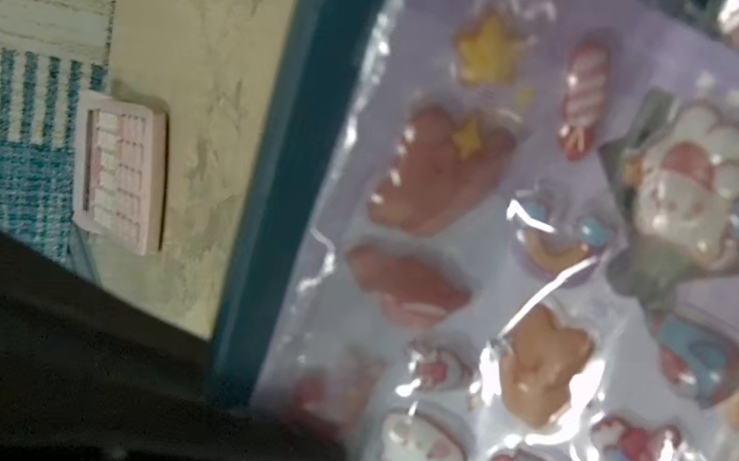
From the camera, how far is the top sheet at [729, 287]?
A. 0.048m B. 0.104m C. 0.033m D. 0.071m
D
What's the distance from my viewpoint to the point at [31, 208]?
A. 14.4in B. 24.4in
B
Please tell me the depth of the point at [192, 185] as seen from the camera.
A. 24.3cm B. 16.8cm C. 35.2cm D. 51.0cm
C
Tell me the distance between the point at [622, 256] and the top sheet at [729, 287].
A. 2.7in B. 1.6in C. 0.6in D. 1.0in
C
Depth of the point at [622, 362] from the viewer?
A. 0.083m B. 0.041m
A
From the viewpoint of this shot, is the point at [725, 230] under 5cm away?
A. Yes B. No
B
